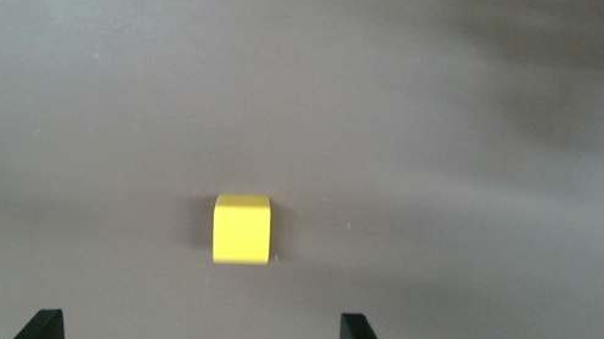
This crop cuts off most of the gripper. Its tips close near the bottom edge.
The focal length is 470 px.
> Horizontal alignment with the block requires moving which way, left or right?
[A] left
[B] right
B
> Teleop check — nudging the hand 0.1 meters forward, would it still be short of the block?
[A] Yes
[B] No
A
